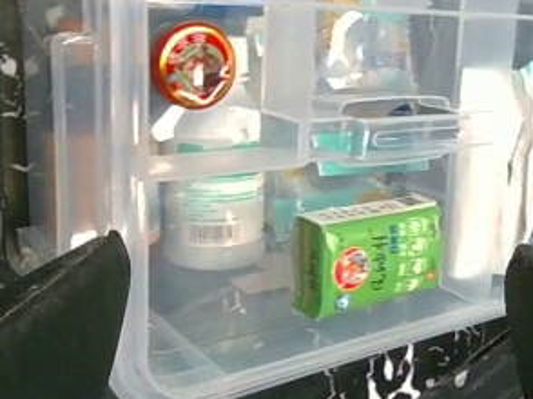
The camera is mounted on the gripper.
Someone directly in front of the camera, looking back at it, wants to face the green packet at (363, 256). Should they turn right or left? Left.
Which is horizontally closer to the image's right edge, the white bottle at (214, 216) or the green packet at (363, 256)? The green packet.
